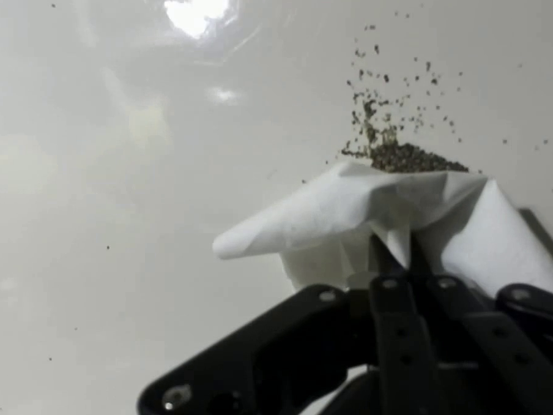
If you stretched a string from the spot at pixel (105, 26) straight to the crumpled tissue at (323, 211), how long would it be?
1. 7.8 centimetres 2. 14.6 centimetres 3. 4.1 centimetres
2. 14.6 centimetres

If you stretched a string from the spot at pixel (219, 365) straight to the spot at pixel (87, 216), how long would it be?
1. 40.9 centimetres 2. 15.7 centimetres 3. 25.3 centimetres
2. 15.7 centimetres

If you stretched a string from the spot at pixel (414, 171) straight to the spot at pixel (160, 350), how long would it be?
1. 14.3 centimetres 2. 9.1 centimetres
1. 14.3 centimetres

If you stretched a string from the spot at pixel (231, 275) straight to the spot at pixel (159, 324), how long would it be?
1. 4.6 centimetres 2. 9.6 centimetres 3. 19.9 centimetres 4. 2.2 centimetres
1. 4.6 centimetres

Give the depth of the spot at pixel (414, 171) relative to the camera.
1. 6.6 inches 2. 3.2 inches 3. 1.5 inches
1. 6.6 inches

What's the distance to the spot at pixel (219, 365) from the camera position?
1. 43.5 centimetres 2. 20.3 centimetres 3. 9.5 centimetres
3. 9.5 centimetres

